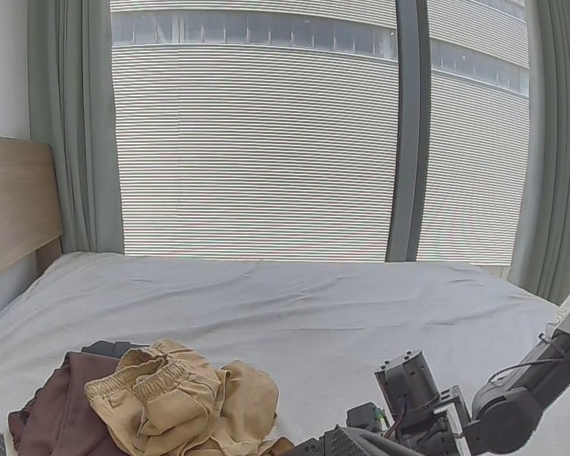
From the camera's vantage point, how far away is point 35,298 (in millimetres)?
801

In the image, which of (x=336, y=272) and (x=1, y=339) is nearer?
(x=1, y=339)

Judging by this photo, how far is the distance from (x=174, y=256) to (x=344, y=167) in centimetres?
90.1

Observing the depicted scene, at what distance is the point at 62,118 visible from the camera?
3.850 feet

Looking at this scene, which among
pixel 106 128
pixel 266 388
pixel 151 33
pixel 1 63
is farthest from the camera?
pixel 151 33

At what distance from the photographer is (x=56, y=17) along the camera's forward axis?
3.572ft

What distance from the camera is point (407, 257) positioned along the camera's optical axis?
176.5cm

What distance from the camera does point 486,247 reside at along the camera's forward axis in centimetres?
191.4

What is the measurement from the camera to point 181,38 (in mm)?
1412

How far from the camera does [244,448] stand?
373 mm

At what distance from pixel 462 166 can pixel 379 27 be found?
2.576 feet

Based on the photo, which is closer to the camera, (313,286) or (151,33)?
(313,286)

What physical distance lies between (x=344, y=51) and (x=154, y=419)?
68.30 inches

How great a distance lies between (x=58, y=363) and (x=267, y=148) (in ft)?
4.188

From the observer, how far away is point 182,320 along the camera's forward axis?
2.720 feet

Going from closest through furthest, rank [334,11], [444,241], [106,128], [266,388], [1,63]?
1. [266,388]
2. [1,63]
3. [106,128]
4. [334,11]
5. [444,241]

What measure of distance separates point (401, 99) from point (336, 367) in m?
1.461

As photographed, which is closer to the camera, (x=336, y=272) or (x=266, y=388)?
(x=266, y=388)

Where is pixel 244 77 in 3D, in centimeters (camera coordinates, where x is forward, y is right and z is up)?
(152.0, -15.3, 66.9)

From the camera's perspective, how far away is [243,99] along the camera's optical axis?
1534 mm

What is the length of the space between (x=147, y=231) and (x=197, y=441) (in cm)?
124.9

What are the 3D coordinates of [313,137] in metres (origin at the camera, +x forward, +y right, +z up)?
(1.663, 0.142, 0.415)

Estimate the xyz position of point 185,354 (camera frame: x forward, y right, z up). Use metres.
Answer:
(0.514, -0.148, -0.200)
